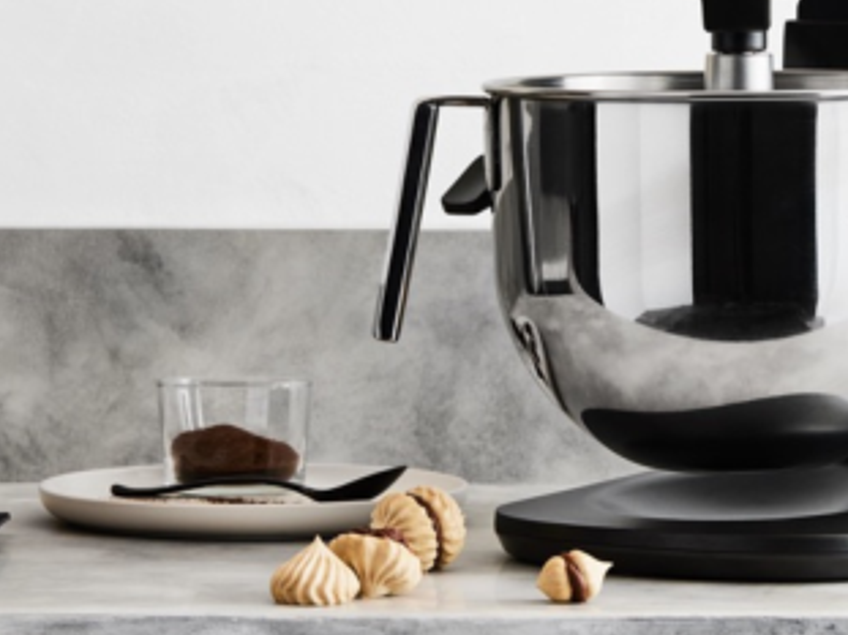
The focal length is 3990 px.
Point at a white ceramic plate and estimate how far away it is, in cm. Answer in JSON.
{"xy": [222, 519], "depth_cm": 203.3}
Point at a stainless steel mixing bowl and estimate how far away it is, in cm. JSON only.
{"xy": [713, 257], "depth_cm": 189.4}
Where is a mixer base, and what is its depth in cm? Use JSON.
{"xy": [841, 516], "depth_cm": 193.6}
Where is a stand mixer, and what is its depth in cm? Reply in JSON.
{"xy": [803, 181], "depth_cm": 189.3}
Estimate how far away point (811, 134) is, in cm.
189.1
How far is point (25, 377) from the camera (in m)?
2.283
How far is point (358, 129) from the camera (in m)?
2.308
